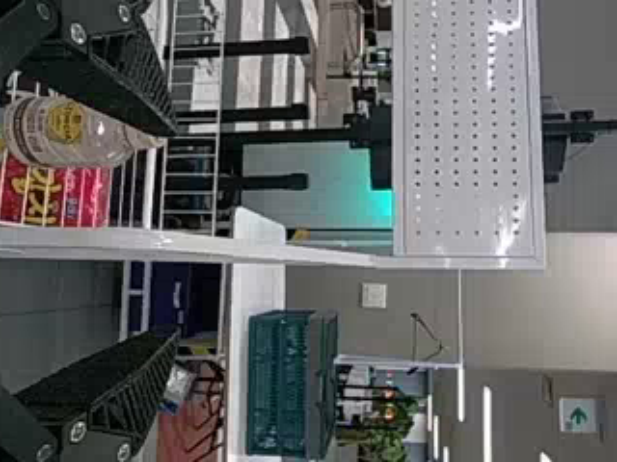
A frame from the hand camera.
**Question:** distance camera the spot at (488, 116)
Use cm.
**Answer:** 53.0 cm

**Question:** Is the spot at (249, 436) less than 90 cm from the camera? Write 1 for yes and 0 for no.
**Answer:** 0

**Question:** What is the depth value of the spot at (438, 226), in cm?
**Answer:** 52.7 cm

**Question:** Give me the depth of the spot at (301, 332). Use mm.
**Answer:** 1293 mm

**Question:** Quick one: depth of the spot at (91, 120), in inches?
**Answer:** 13.0 in

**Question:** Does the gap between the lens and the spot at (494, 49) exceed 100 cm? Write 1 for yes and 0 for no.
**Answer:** 0

